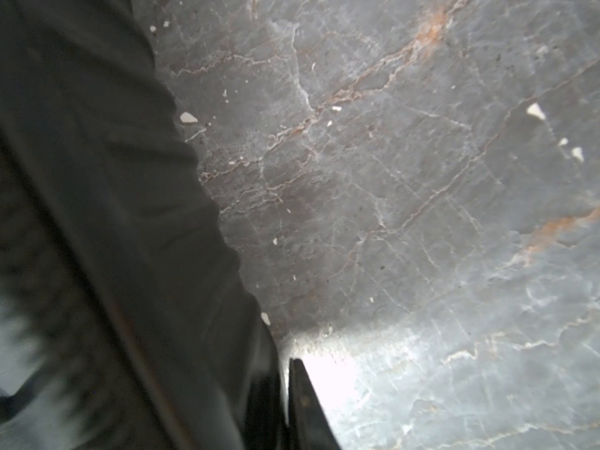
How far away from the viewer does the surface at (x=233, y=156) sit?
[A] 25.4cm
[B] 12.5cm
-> [B]
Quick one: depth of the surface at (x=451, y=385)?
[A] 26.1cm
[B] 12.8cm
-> [B]
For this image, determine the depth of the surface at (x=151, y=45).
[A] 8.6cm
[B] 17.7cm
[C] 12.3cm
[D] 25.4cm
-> [C]
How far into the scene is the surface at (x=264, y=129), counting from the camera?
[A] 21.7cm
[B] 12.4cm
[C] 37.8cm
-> [B]
